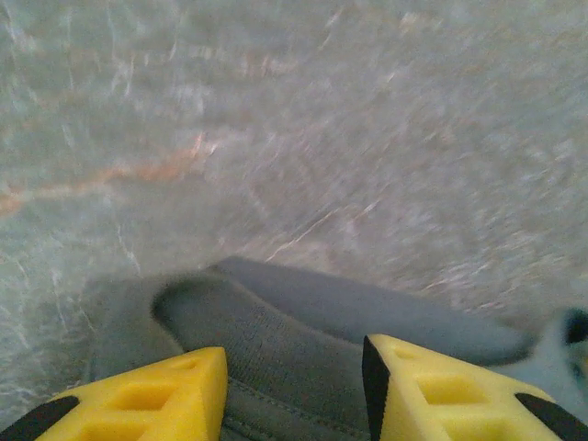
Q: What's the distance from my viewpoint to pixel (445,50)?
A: 7.9 in, roughly.
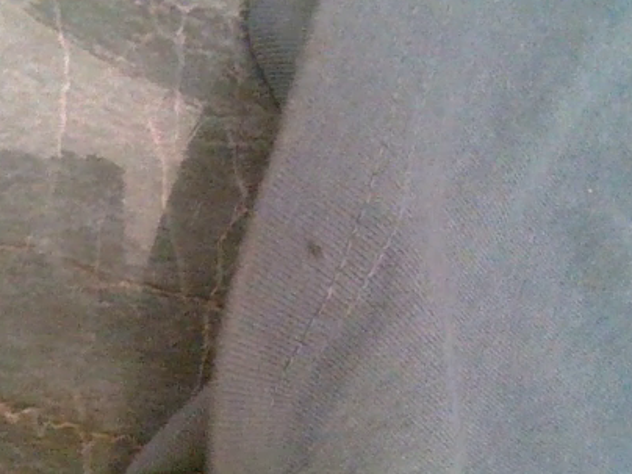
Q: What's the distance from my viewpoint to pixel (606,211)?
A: 5.0 in, roughly.
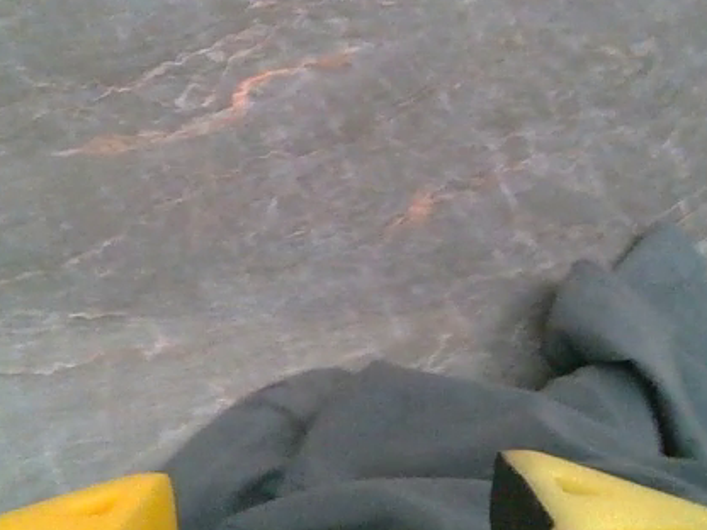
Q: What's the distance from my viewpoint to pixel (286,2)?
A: 15.1 in, roughly.
